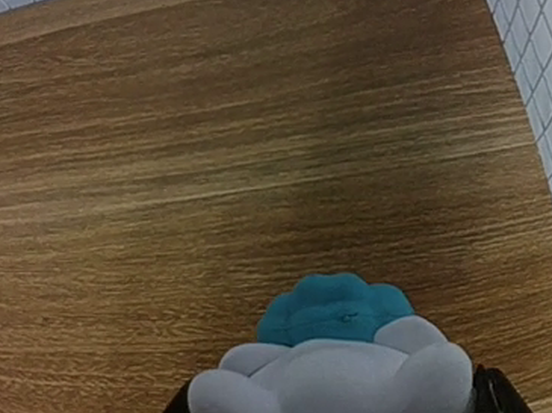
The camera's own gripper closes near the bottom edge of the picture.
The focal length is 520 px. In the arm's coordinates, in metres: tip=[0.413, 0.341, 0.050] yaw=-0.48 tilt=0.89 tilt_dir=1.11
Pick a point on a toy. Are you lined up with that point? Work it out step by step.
Toy: at (359, 406)
Going straight down, the gripper lands at: (340, 403)
Offset right in the picture: about 0.004 m
Offset up in the picture: about 0.002 m
Picture right, in the arm's axes = (cos(yaw), sin(yaw)) = (cos(-0.48), sin(-0.48)) = (0.887, -0.462)
Picture up, in the arm's axes = (-sin(yaw), cos(yaw)) = (0.462, 0.887)
Move = offset right * picture right + offset up * picture up = 0.004 * (0.887, -0.462) + 0.002 * (0.462, 0.887) = (0.004, 0.000) m
Goal = tip + move = (0.413, 0.341) + (0.004, 0.000) = (0.417, 0.341) m
Distance to move = sqrt(0.004^2 + 0.000^2) = 0.004 m
Lined up (within 0.02 m)? 0.004 < 0.02, so yes
